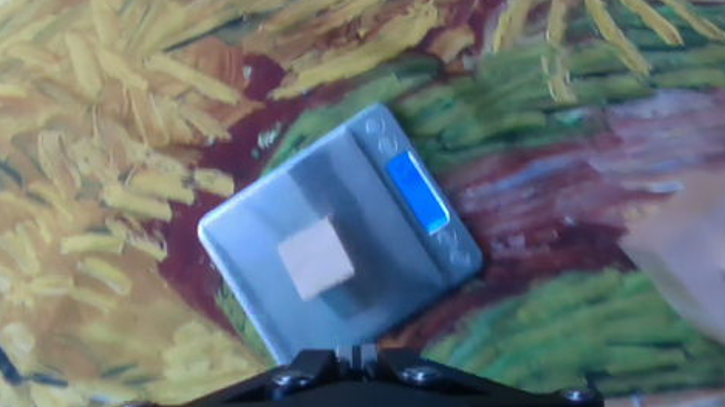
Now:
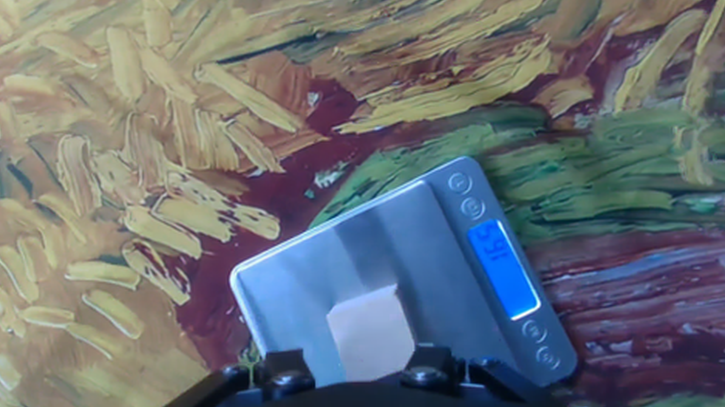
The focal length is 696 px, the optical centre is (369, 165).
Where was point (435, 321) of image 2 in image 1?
[366, 243]
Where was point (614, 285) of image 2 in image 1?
[507, 193]
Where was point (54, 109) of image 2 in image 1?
[30, 109]
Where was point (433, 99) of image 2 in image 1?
[347, 60]
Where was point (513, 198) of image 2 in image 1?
[421, 134]
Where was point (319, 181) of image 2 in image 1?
[261, 142]
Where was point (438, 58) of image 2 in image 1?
[346, 24]
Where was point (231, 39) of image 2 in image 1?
[171, 29]
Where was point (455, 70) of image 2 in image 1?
[361, 33]
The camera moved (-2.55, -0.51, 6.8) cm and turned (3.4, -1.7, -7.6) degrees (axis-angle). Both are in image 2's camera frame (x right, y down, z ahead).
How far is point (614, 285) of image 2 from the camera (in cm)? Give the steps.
In image 1: (507, 193)
Lens distortion: small
With the camera's turn undone = (507, 193) rotated by (-3.4, 1.7, 7.6) degrees = (522, 254)
Parallax in x = 522 − 614 = -92 px
Pixels from centre = 522 − 369 = 153 px
Depth = (focal length × move right − pixels from centre × move ahead) / parallax = (696 × (-2.55) − 153 × 6.8) / (-92) = (-1774.8 − 1040.4) / (-92) = -2815.2 / (-92) = 30.6 cm
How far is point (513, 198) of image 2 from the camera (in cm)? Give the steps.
In image 1: (421, 134)
Lens distortion: small
With the camera's turn undone = (421, 134) rotated by (-3.4, 1.7, 7.6) degrees = (443, 184)
Parallax in x = 443 − 513 = -70 px
Pixels from centre = 443 − 369 = 74 px
Depth = (focal length × move right − pixels from centre × move ahead) / parallax = (696 × (-2.55) − 74 × 6.8) / (-70) = (-1774.8 − 503.2) / (-70) = -2278 / (-70) = 32.5 cm
